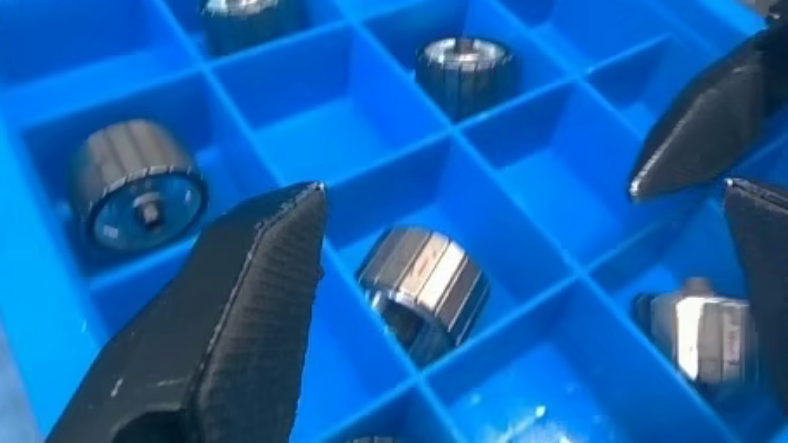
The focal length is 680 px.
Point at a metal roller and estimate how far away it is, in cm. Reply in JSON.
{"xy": [141, 189], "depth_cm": 17.7}
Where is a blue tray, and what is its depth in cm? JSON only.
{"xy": [572, 442], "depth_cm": 17.5}
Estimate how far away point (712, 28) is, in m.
0.237
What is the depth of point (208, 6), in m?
0.240
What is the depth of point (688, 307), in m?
0.172
